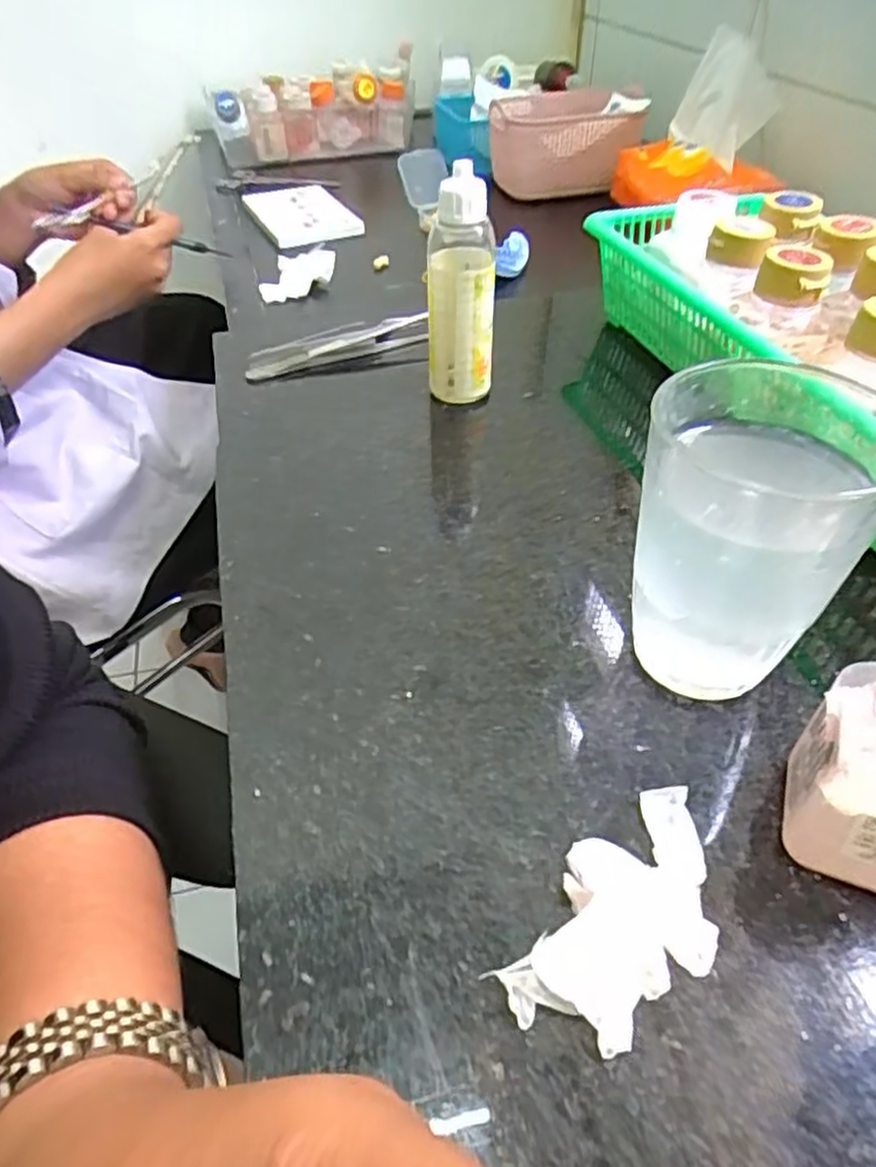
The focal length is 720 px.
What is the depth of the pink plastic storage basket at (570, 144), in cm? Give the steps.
Edges: (490, 152), (643, 135)
Actual size ≈ 17.4 cm
Size in the image = √((643 − 490)² + (152 − 135)²) = 154 px
Distance from the camera = focal length × actual size / size in the image = 720 × 17.4 / 154 = 81.4 cm
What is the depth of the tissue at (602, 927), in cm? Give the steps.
Edges: (518, 1027), (702, 846)
Actual size ≈ 6.8 cm
Size in the image = √((702 − 518)² + (1027 − 846)²) = 258 px
Distance from the camera = focal length × actual size / size in the image = 720 × 6.8 / 258 = 19.0 cm
